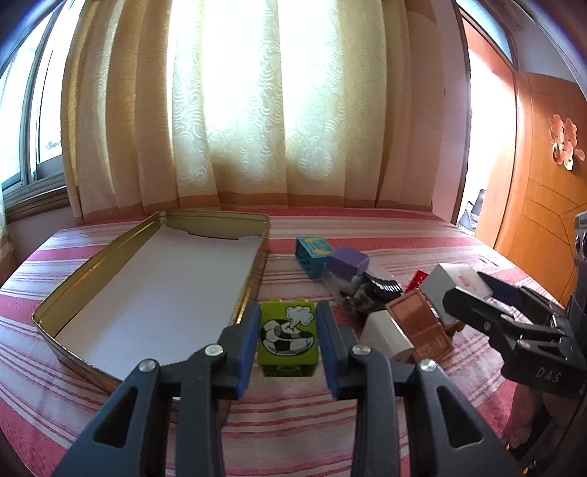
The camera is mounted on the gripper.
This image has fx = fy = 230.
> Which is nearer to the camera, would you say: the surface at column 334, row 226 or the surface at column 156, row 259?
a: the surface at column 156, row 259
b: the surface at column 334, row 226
a
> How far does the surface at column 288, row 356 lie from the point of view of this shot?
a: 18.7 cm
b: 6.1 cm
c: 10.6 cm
c
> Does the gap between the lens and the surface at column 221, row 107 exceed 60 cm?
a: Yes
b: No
b
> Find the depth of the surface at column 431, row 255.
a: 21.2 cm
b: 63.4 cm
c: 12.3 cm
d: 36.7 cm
d
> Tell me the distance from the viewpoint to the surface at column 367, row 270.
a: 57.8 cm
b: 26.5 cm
b
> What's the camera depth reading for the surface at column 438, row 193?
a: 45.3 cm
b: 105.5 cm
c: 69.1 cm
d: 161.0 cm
c
